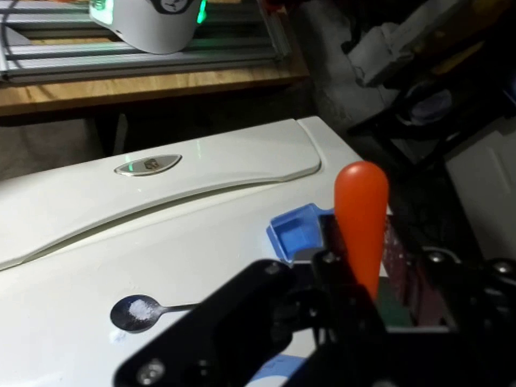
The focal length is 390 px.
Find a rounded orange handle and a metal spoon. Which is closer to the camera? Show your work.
Rounded orange handle: pixel (360, 180), depth ≈ 15.4 cm
Metal spoon: pixel (138, 310), depth ≈ 45.2 cm
Depths: 15.4 < 45.2
Closer: rounded orange handle
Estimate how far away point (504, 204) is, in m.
1.626
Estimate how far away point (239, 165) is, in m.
0.595
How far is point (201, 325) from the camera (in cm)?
9.6
